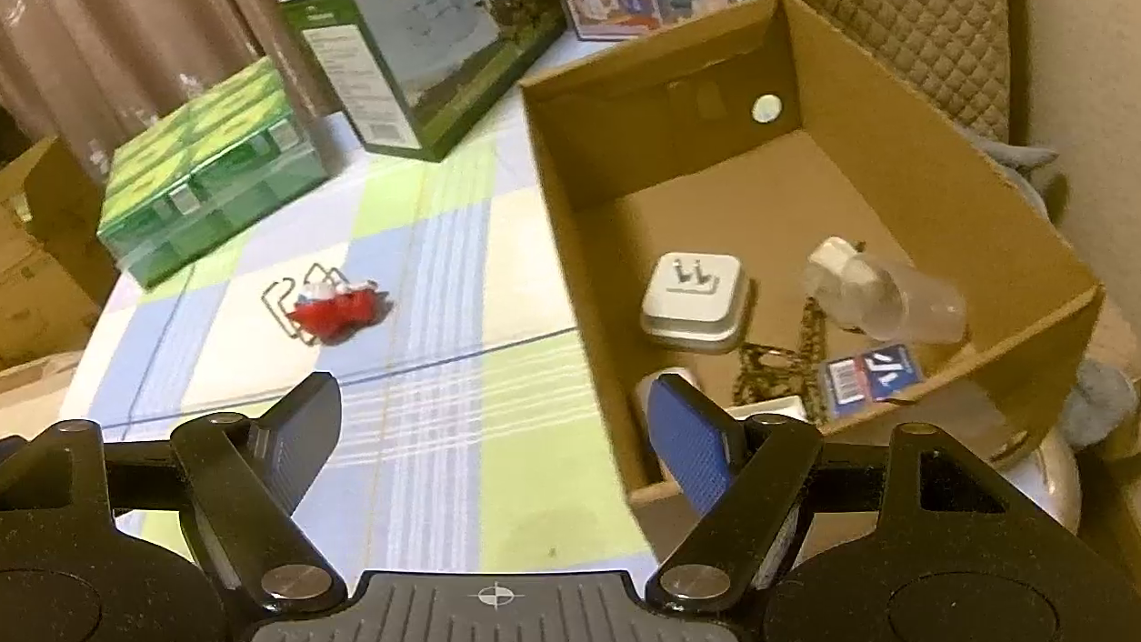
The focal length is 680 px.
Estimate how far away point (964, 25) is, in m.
0.697
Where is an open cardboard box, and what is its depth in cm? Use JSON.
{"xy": [579, 158], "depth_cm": 52.1}
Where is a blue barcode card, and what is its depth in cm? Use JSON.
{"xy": [870, 376], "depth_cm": 31.3}
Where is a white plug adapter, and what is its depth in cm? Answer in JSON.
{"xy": [697, 299], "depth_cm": 40.5}
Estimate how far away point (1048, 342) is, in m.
0.199
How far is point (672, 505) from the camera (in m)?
0.220
